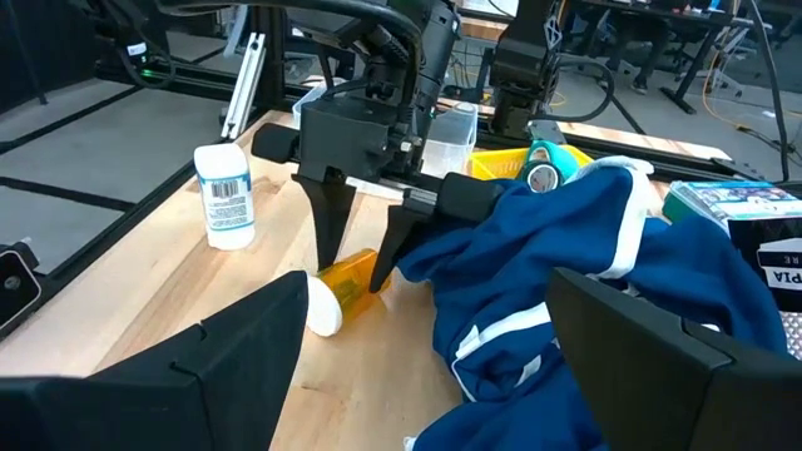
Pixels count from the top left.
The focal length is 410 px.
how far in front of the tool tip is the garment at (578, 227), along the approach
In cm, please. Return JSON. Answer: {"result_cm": 9.7}
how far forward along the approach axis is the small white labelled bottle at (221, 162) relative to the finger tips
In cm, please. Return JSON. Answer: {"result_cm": 22.1}
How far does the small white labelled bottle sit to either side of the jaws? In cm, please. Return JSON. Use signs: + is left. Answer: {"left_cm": 15.2}
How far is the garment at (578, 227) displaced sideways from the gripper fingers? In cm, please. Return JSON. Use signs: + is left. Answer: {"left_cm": -8.0}
